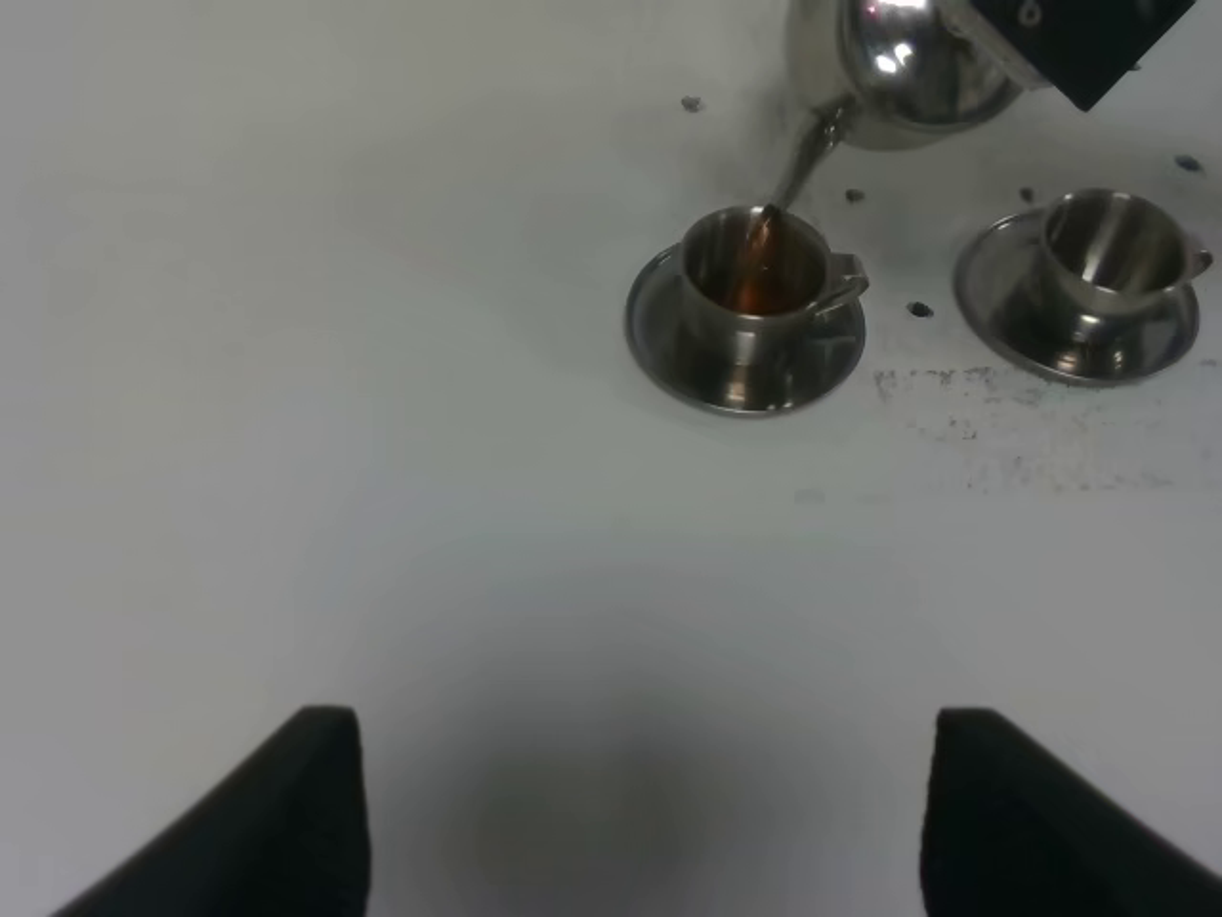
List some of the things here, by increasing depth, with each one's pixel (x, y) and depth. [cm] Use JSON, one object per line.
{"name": "metal cup", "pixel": [799, 262], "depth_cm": 42.6}
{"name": "metal saucer", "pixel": [820, 360], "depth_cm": 43.2}
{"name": "metal cup", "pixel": [1108, 258], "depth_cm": 44.6}
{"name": "metal saucer", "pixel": [991, 287], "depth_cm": 45.8}

